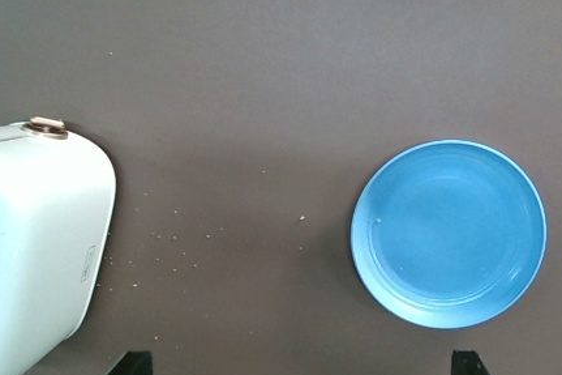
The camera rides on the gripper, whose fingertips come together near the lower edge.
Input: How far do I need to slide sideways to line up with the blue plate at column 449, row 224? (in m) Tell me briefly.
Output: Approximately 0.130 meters right.
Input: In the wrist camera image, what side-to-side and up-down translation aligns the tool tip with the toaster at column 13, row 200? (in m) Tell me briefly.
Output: Jog 0.229 meters left and 0.021 meters up.
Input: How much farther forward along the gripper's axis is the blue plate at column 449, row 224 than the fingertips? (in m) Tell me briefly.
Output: Something like 0.369 meters.
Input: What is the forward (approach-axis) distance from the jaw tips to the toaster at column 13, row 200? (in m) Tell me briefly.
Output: I'd say 0.211 meters.
